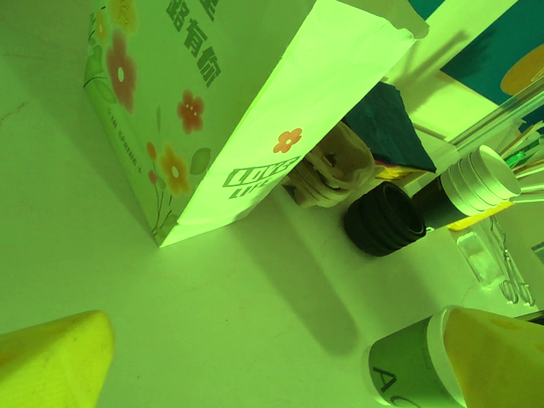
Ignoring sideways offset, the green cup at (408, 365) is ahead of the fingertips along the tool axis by 13.4 centimeters.
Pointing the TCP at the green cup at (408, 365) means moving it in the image down.
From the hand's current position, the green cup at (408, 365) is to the right.
